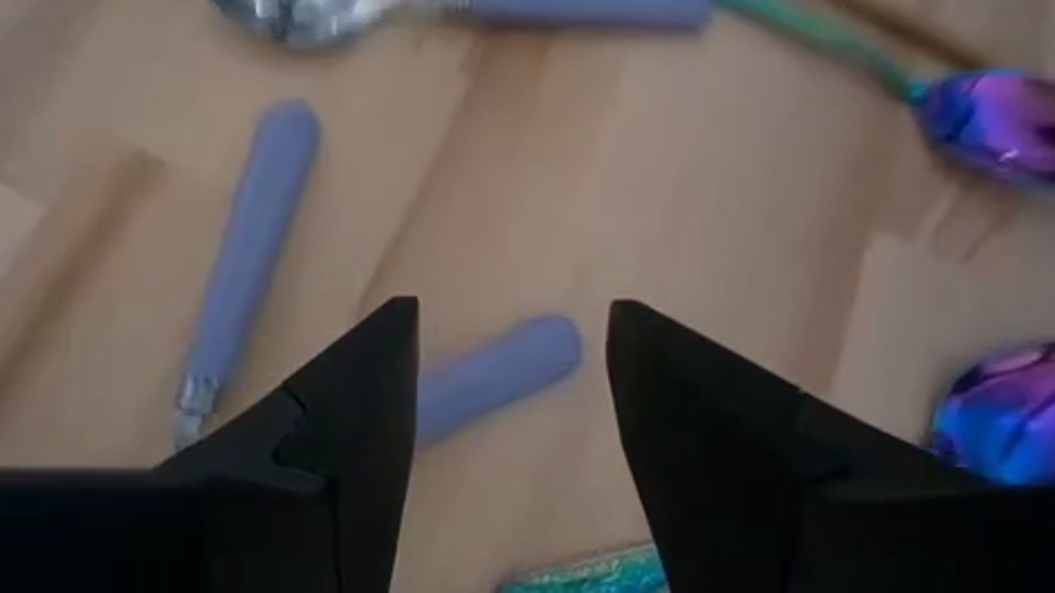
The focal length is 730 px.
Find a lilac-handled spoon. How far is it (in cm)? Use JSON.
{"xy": [499, 371], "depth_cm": 20.5}
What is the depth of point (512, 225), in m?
0.221
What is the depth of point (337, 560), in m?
0.060
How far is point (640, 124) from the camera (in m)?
0.237
